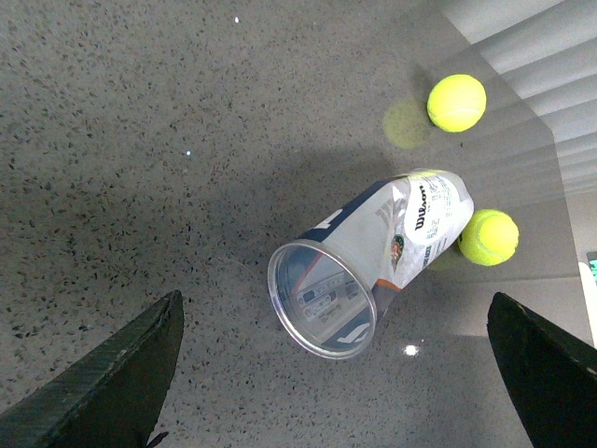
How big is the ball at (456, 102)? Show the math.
Actual size ≈ 6.4 cm
Edges: (434, 88), (479, 118)
Size in the image = √((479 − 434)² + (118 − 88)²) = 54 px
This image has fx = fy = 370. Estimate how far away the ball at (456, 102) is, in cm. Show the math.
Depth = focal length × actual size ÷ size in the image = 370 × 6.4 ÷ 54 = 43.9 cm
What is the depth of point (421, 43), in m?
0.50
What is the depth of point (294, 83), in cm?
29.6
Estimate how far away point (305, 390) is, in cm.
24.9
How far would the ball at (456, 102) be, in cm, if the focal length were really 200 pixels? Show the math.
Depth = focal length × actual size ÷ size in the image = 200 × 6.4 ÷ 54 = 23.7 cm
